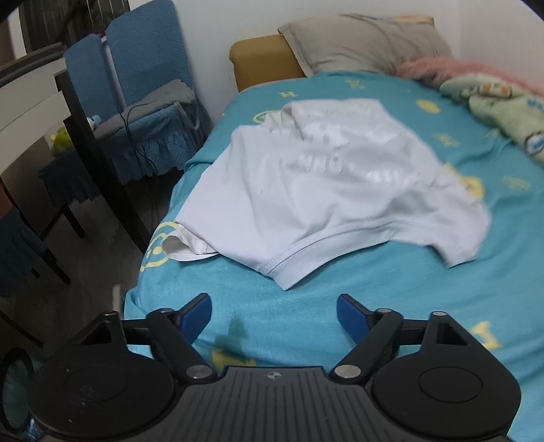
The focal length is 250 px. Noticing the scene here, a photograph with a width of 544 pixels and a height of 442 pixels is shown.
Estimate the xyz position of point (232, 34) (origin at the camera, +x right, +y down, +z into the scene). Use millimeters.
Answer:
(-177, -846, 790)

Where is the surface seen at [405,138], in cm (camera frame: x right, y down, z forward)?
(16.1, -12.2, 26.5)

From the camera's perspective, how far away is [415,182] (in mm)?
223

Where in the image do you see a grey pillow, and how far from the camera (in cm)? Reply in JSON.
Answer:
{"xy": [367, 41], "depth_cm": 63.0}

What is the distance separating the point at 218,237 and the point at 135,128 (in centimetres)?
69.9

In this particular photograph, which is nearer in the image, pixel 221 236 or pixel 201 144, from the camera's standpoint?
pixel 221 236

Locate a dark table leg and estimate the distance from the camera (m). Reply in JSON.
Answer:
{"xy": [99, 153], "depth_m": 0.508}

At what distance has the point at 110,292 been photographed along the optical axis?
0.746 meters

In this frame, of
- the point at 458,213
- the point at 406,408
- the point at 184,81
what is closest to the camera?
the point at 406,408

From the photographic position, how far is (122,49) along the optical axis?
0.738 m

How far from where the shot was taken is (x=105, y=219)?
1058 mm

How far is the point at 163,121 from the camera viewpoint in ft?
2.278

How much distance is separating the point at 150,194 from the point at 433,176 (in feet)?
3.491

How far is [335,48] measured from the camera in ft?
2.139

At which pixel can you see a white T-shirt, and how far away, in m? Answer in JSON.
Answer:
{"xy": [326, 184], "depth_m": 0.224}

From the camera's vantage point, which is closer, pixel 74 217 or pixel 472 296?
pixel 472 296

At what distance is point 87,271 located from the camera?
0.835 meters

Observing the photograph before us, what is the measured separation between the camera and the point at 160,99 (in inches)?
30.38

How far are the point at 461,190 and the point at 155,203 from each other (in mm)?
1052

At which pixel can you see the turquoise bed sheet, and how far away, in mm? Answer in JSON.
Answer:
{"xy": [306, 306], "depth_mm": 190}

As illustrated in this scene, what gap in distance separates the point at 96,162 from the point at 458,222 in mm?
723
